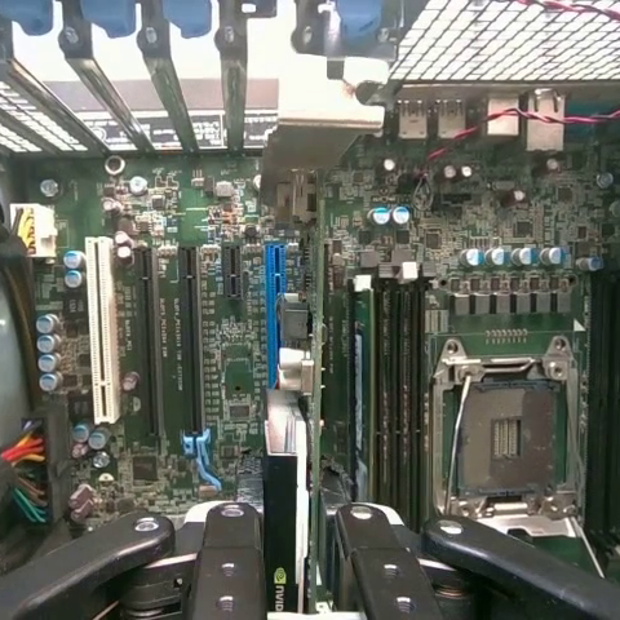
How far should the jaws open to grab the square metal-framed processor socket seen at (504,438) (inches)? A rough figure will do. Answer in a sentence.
The physical width of the square metal-framed processor socket seen at (504,438) comes out to 3 inches.

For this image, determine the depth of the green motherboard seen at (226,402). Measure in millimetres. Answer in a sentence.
The green motherboard seen at (226,402) appears at a camera distance of 252 millimetres.

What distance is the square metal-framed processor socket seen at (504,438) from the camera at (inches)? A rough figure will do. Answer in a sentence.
The camera sees the square metal-framed processor socket seen at (504,438) at a depth of 10 inches.

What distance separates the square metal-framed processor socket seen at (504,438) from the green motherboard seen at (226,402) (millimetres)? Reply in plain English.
Straight-line distance, the square metal-framed processor socket seen at (504,438) to the green motherboard seen at (226,402): 143 millimetres.

